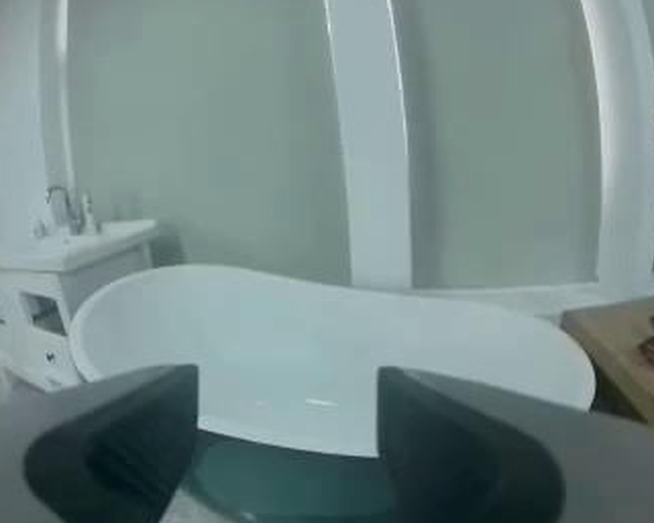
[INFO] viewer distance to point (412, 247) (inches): 43
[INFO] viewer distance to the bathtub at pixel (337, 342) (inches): 42
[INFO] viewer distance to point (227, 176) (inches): 48
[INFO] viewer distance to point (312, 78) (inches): 41
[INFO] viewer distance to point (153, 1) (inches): 40
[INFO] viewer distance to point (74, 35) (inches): 45
